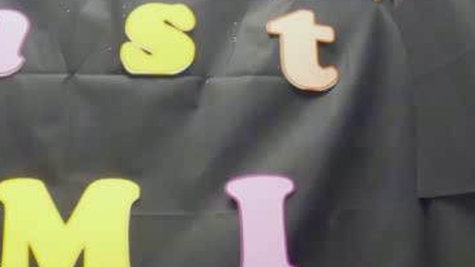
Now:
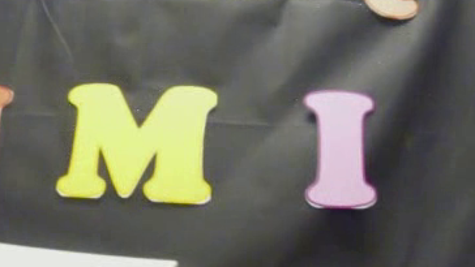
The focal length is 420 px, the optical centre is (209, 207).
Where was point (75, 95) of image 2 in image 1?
[0, 191]
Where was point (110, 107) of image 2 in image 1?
[35, 203]
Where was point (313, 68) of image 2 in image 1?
[234, 151]
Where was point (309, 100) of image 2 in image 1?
[230, 188]
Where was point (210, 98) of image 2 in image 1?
[133, 190]
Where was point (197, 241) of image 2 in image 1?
out of view
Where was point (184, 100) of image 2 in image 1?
[107, 194]
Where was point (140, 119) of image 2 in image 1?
[65, 214]
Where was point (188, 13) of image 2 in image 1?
[108, 99]
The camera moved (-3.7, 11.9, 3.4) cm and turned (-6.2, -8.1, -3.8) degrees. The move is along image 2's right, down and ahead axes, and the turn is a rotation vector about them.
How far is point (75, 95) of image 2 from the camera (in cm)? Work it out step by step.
Same point in image 1: (0, 191)
Lens distortion: too large to triangulate
Estimated depth ≈ 91.4 cm
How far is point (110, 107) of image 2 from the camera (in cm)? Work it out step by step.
Same point in image 1: (35, 203)
Lens distortion: too large to triangulate
Estimated depth ≈ 91.4 cm
